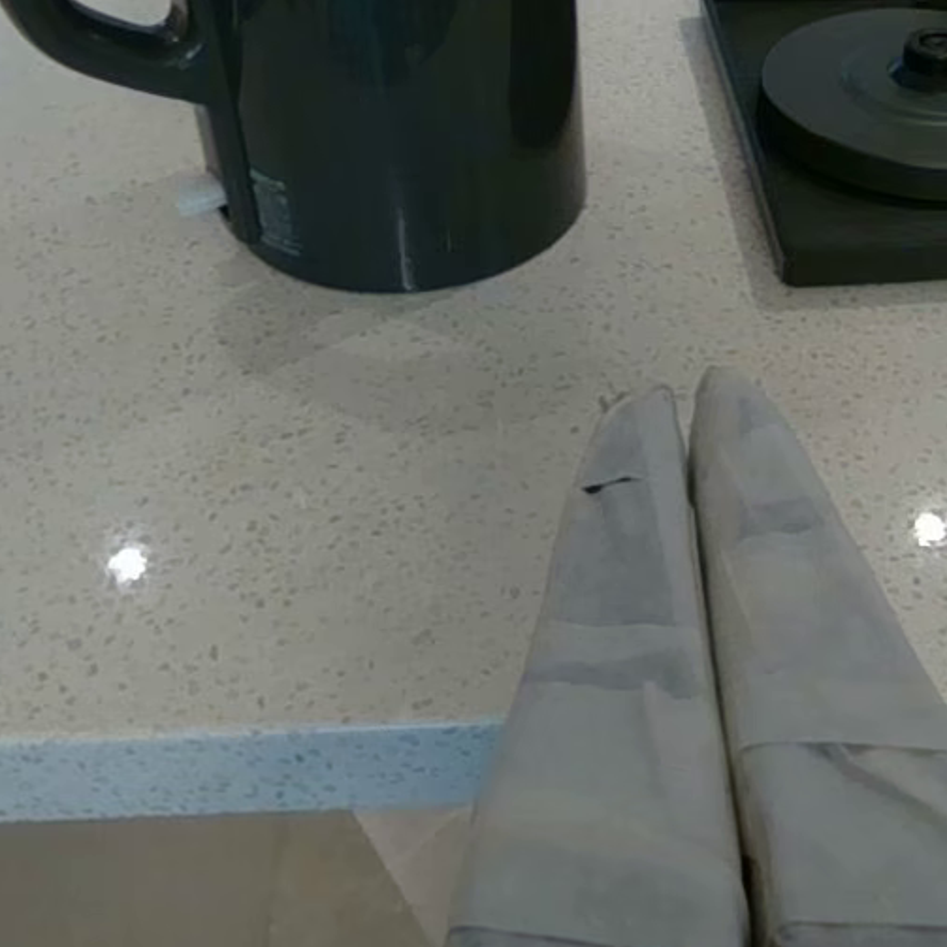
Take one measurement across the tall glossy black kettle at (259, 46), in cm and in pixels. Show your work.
Actual span ≈ 16.6 cm
Endpoints: (36, 46), (575, 46)
Apparent span = 575 - 36 = 539 px
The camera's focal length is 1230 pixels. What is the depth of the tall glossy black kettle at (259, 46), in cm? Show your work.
Distance = focal length × actual span / apparent span = 1230 × 16.6 / 539 = 37.9 cm
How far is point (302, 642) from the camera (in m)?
0.330
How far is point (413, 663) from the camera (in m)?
0.324
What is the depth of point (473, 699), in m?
0.314
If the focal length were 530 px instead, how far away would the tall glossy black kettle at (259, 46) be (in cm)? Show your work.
Distance = focal length × actual span / apparent span = 530 × 16.6 / 539 = 16.3 cm
